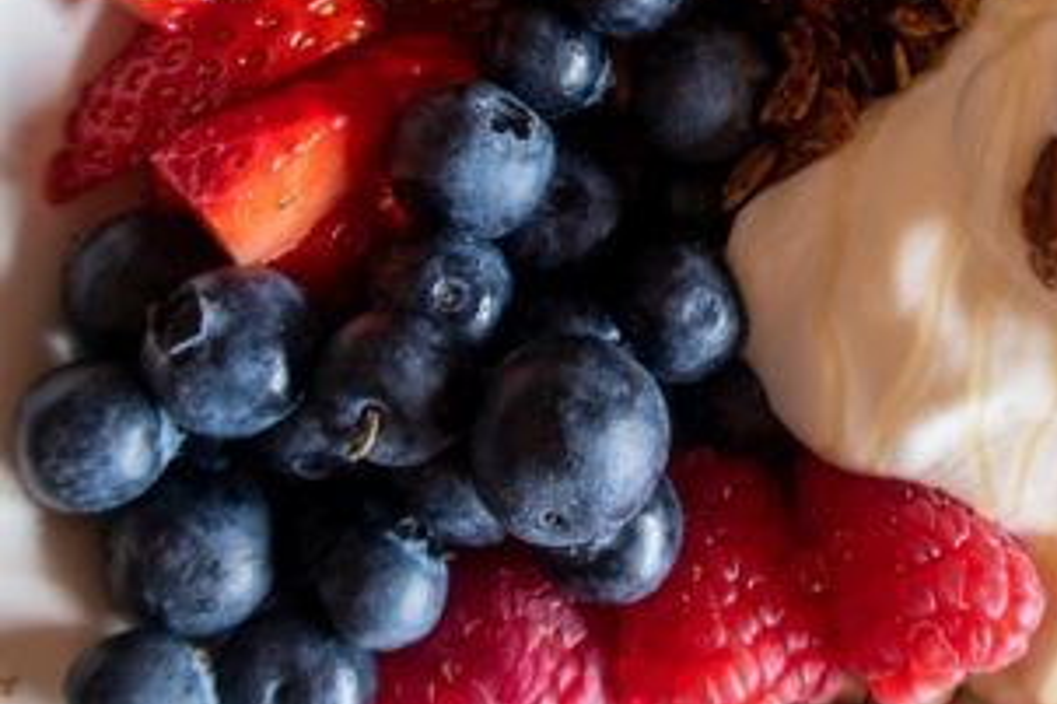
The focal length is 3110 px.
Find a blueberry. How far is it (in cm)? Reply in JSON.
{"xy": [568, 439], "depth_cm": 24.0}
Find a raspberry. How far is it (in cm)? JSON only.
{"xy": [722, 614], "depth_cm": 25.8}
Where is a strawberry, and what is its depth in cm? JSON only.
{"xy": [211, 57], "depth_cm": 25.3}
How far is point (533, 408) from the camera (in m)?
0.241
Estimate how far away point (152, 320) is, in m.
0.246
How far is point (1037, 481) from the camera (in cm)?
26.1
